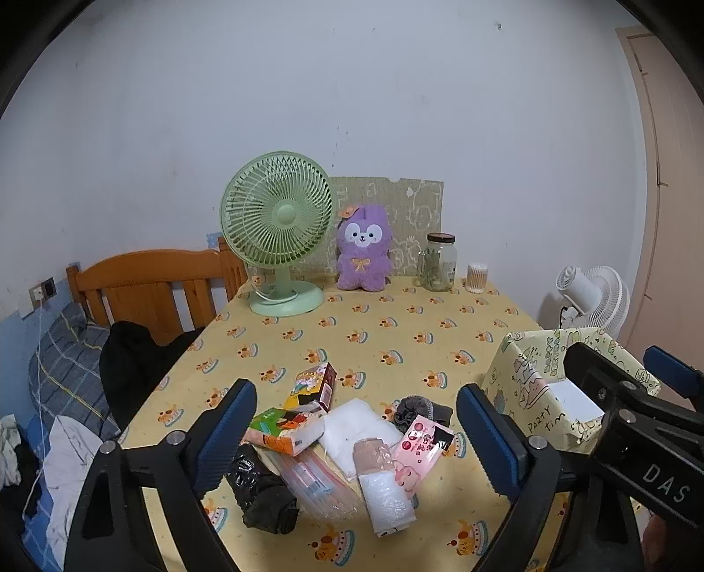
- If only the left half of the picture were kept, would the headboard located at [145, 286] be cropped out? Answer in JSON.
- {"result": "no"}
- Facing the lens head-on, would the headboard located at [145, 286] be off to your right or left? Answer in JSON.
- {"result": "right"}
